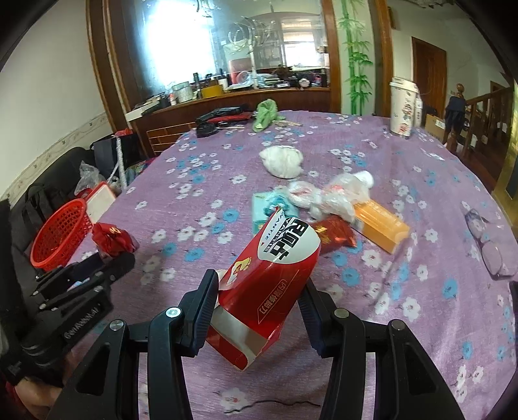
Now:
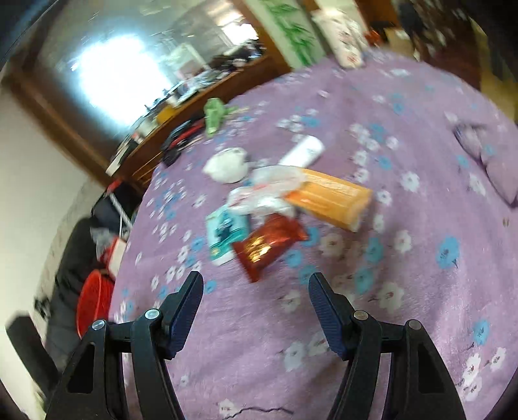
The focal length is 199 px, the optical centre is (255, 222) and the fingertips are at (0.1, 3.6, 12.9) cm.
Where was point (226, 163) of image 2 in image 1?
[285, 158]
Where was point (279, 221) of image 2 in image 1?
[339, 222]
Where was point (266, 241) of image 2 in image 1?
[327, 234]
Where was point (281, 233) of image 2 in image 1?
[340, 233]
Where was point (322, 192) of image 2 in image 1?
[376, 215]
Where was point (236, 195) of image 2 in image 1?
[300, 186]
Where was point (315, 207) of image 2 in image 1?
[371, 224]
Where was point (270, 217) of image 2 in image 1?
[331, 216]
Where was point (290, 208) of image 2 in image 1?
[354, 216]
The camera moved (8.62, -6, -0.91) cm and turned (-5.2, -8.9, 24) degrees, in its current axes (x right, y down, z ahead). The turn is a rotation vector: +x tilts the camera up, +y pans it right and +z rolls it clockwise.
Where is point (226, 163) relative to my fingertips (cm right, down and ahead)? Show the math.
Same point in image 1: (285, 158)
Lens distortion: small
Without the rotation = (285, 158) rotated by (5.2, 8.9, -24) degrees = (284, 122)
Parallax in x = 284 - 226 = 58 px
Pixels from centre = 284 - 255 = 29 px
Depth = (focal length * move right - pixels from centre * move ahead) / parallax = (199 * 8.62 - 29 * (-0.91)) / 58 = (1715.38 - (-26.39)) / 58 = 1741.77 / 58 = 30.0 cm
Right of the camera ≈ -4.6 cm
Down from the camera ≈ -9.2 cm
From the fingertips = (right, down, depth) - fingertips = (-4.6, -9.2, 30.0) - (0.1, 3.6, 12.9) = (-4.7, -12.8, 17.1) cm
Between the fingers? no
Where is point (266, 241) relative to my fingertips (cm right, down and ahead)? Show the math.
Same point in image 1: (327, 234)
Lens distortion: small
Without the rotation = (327, 234) rotated by (5.2, 8.9, -24) degrees = (359, 177)
Parallax in x = 359 - 266 = 93 px
Pixels from centre = 359 - 255 = 104 px
Depth = (focal length * move right - pixels from centre * move ahead) / parallax = (199 * 8.62 - 104 * (-0.91)) / 93 = (1715.38 - (-94.64)) / 93 = 1810.02 / 93 = 19.5 cm
Right of the camera = (x - centre x) * depth / focal length = (266 - 255) * 19.5 / 199 = 1.1 cm
Down from the camera = (y - centre y) * depth / focal length = (241 - 222) * 19.5 / 199 = 1.9 cm
From the fingertips = (right, down, depth) - fingertips = (1.1, 1.9, 19.5) - (0.1, 3.6, 12.9) = (1.0, -1.7, 6.6) cm
Between the fingers? no
